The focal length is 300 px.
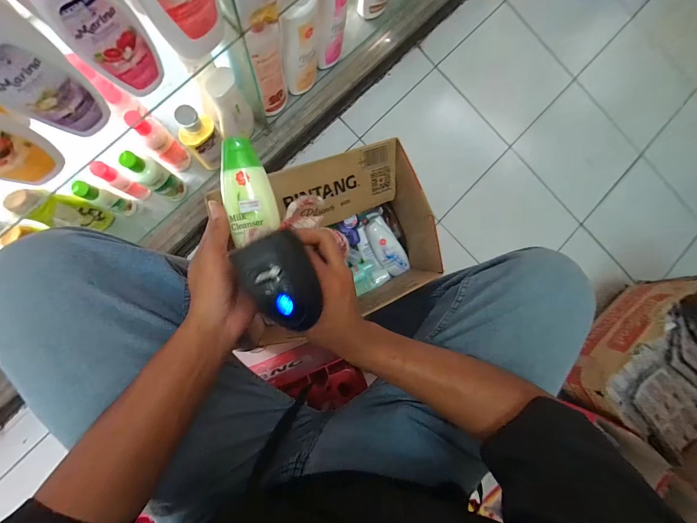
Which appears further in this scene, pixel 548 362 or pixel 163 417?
pixel 548 362

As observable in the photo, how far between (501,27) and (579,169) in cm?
58.7

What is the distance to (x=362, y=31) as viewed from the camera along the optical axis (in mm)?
718

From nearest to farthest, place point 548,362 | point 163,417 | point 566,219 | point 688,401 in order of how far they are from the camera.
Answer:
point 163,417 → point 548,362 → point 688,401 → point 566,219

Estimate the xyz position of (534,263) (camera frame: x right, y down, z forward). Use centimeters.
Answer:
(22.6, 0.3, 36.4)

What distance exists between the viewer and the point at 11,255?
0.853ft

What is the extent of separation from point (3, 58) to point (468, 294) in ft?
1.694

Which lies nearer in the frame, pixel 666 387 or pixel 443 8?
pixel 666 387

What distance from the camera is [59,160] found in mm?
349

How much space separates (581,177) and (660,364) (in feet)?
2.366

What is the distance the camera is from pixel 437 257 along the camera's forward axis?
19.80 inches

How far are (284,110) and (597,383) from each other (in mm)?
894

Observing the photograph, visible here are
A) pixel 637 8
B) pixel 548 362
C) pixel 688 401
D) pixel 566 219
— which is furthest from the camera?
pixel 637 8

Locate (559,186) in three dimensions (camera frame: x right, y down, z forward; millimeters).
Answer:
(855, -304, 1213)

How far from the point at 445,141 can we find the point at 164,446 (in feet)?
2.942

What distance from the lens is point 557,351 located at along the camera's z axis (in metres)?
0.353

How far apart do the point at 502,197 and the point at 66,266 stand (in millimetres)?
1061

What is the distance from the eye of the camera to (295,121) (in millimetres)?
667

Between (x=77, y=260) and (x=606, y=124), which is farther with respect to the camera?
(x=606, y=124)

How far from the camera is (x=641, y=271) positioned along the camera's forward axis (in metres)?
1.006

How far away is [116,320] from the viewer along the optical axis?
0.933 feet

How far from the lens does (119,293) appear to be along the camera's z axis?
0.956ft

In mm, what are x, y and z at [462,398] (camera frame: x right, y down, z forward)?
(114, 137, 298)
